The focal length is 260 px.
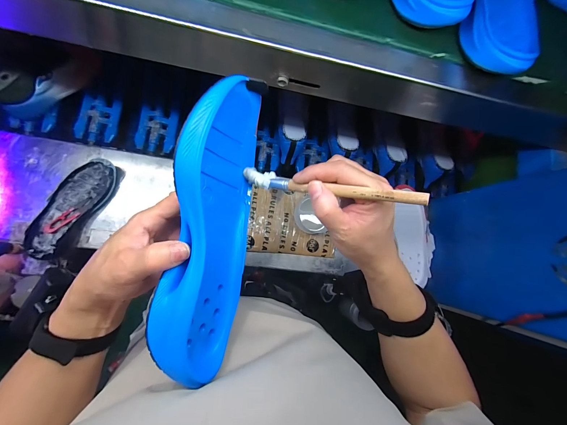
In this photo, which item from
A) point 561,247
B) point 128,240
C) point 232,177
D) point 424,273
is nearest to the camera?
point 128,240

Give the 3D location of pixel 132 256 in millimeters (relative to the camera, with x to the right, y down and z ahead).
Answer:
(-129, 38, 220)

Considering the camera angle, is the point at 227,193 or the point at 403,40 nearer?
the point at 227,193

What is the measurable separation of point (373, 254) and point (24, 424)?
0.384 meters

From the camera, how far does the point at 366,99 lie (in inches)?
29.41

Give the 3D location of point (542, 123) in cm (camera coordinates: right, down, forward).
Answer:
(49.3, -16.9, 49.2)

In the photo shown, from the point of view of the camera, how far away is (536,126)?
506 mm

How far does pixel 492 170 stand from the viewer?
64.7 cm

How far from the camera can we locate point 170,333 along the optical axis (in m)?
0.209

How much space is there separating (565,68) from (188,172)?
0.630m

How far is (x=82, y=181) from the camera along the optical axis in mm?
595

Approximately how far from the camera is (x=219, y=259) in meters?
0.261

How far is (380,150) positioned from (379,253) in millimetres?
545

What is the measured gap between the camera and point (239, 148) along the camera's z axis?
277 millimetres

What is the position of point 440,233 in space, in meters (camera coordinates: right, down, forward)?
(0.438, 0.060, 0.726)

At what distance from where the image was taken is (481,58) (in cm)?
32.6

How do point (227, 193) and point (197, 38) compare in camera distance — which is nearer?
point (227, 193)

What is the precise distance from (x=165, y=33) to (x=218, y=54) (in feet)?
0.446

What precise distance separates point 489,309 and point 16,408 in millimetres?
808

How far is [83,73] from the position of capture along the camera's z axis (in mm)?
649

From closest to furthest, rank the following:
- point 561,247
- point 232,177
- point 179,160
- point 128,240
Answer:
point 179,160 → point 128,240 → point 232,177 → point 561,247

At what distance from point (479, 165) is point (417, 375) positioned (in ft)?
2.032

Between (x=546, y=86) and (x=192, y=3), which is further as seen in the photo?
(x=546, y=86)
